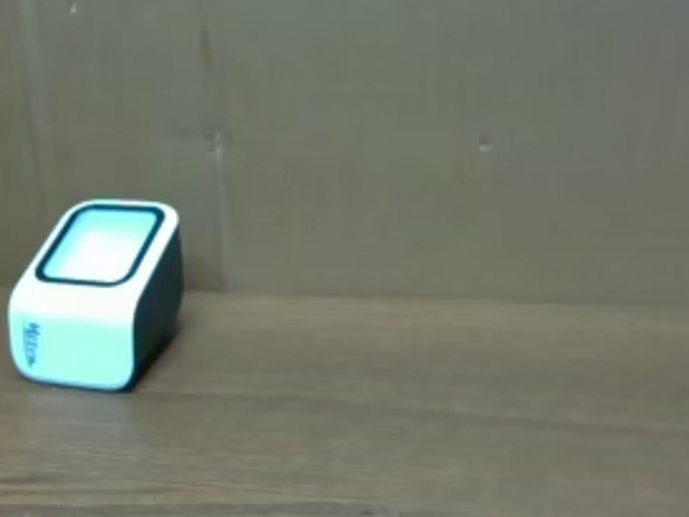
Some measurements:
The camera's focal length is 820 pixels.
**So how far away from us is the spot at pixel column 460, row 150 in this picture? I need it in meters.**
0.602 meters

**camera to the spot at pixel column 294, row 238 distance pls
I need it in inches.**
25.1 inches

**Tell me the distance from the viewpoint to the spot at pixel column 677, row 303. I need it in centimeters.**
62.4 centimeters

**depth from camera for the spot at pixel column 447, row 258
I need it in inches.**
24.8 inches

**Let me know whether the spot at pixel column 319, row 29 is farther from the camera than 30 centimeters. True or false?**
true

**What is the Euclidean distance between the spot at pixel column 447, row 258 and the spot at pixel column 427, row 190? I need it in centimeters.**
5.5 centimeters

